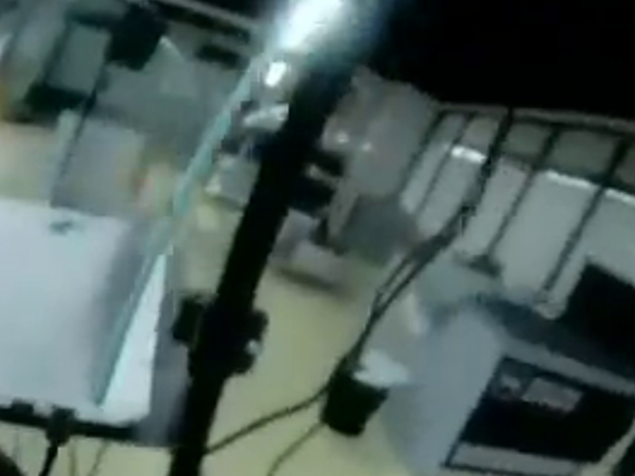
* **pixel (564, 174) depth from viewpoint (m):** 4.14
* **true distance pixel (477, 296) to pixel (566, 203) (m):** 2.49
* **measured depth of pixel (477, 296) (m):** 2.02
